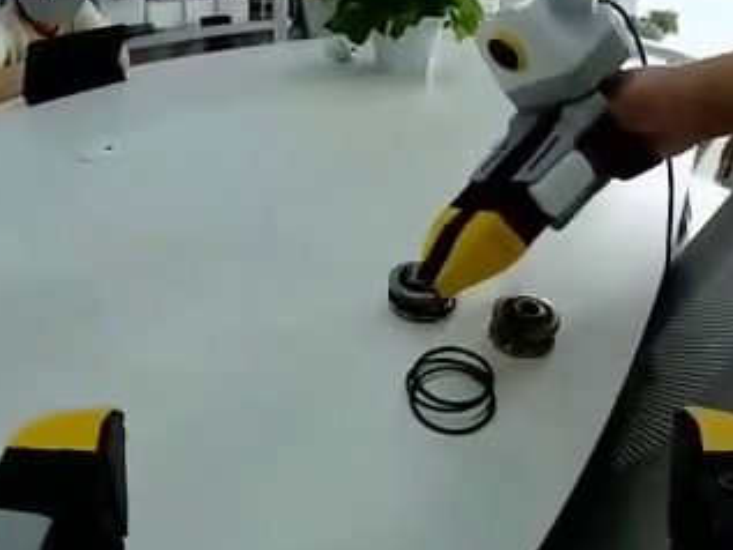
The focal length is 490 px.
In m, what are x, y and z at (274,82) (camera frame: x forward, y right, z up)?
(0.859, -0.181, 0.358)

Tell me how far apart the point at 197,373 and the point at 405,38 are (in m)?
0.850

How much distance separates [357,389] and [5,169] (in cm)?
53.3

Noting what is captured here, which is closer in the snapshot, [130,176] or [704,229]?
[704,229]

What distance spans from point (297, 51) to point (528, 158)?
1.082 metres

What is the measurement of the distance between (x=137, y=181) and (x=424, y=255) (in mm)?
336

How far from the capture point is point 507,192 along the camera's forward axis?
24.2cm

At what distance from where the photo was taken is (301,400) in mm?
244

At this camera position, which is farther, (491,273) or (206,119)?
(206,119)

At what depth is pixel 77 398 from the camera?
0.228 meters

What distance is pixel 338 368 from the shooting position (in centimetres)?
26.5

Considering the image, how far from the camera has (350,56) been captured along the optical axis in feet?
3.503

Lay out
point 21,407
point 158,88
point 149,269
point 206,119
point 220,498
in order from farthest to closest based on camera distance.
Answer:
point 158,88, point 206,119, point 149,269, point 21,407, point 220,498

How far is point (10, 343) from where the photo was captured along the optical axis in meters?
0.253

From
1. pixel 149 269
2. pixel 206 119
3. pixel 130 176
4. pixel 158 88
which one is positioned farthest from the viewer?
pixel 158 88

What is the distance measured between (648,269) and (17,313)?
476 millimetres

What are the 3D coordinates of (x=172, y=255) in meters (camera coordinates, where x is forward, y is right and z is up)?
(0.351, -0.148, 0.011)

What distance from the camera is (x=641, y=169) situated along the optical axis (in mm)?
268

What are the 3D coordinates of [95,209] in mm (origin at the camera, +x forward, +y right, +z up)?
(407, -256, 52)

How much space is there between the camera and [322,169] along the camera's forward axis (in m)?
0.497

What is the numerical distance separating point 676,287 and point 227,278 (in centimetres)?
34.6

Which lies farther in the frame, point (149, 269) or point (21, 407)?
point (149, 269)

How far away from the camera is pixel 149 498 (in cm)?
18.7
